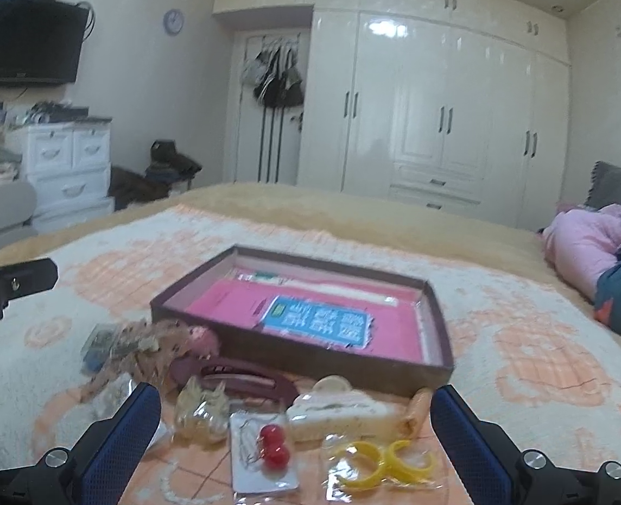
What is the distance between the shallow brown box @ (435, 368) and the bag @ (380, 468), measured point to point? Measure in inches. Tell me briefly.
Estimated: 4.6 in.

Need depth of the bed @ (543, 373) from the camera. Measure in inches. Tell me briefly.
The bed @ (543, 373) sits about 12.2 in away.

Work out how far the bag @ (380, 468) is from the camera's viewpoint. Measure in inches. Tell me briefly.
6.7 in or so.

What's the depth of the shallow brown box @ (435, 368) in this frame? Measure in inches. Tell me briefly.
Estimated at 10.3 in.

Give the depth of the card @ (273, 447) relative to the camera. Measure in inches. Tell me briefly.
It's 7.0 in away.

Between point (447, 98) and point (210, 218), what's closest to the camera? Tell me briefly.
Looks like point (210, 218).

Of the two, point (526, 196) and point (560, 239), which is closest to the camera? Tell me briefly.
Point (560, 239), it seems.

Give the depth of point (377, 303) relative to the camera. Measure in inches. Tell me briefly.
Estimated at 18.0 in.

